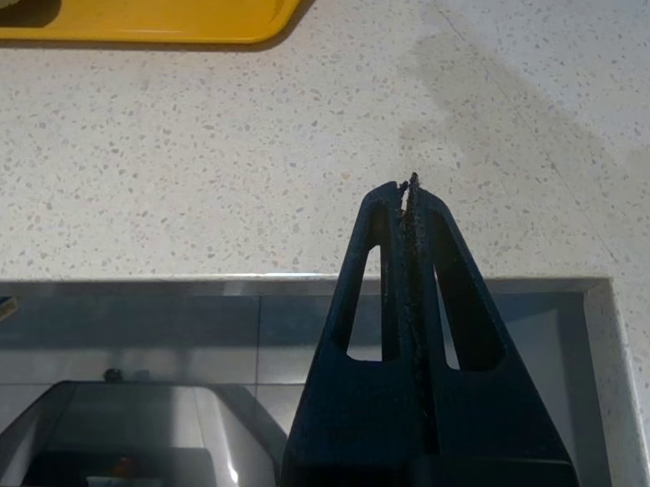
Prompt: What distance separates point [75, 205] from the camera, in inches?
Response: About 12 in

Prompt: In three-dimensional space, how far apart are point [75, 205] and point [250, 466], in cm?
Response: About 62 cm

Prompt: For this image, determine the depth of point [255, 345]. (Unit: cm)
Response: About 113 cm

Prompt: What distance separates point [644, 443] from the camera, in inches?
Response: About 10 in

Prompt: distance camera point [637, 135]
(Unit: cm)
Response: About 31 cm

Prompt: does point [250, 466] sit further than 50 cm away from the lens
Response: Yes

